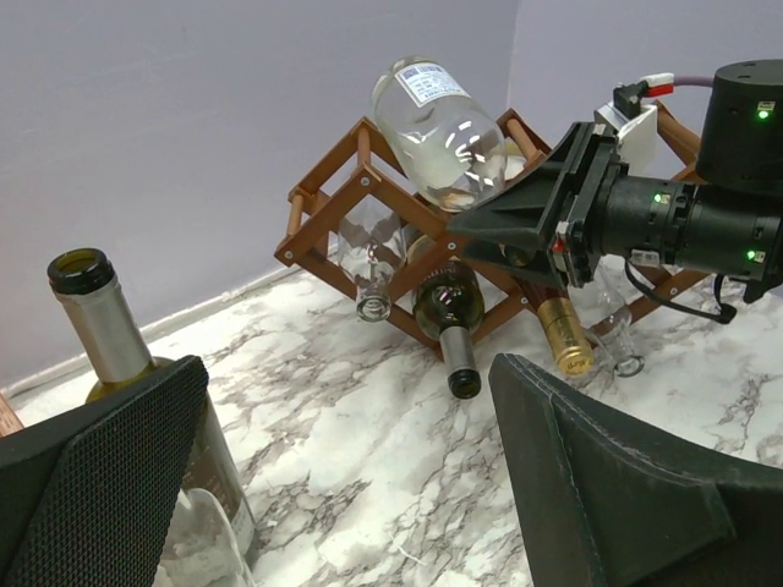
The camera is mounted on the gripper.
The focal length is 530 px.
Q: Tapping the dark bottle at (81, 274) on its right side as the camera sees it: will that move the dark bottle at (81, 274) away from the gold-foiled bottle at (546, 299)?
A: yes
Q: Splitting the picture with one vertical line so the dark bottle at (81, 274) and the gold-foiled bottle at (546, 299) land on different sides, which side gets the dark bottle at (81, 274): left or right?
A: left
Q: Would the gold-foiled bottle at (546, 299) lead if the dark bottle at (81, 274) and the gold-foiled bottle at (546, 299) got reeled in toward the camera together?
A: no
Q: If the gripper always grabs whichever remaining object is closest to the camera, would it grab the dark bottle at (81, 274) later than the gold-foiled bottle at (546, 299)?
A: no
